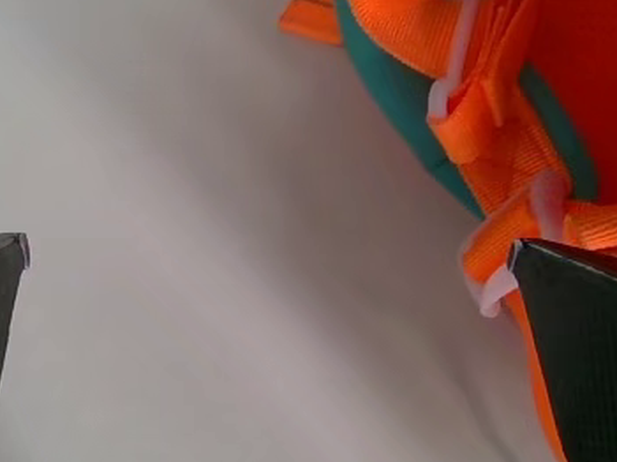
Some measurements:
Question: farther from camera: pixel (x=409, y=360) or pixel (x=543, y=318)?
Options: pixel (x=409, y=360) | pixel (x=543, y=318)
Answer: pixel (x=409, y=360)

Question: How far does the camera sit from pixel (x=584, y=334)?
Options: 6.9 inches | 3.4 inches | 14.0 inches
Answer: 3.4 inches

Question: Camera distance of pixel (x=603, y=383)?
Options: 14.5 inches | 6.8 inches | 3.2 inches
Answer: 3.2 inches

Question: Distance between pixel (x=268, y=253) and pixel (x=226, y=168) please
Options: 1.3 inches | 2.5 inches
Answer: 1.3 inches

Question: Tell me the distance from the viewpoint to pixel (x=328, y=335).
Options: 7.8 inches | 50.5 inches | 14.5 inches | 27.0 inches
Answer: 7.8 inches

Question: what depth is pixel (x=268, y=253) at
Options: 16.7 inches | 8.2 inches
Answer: 8.2 inches

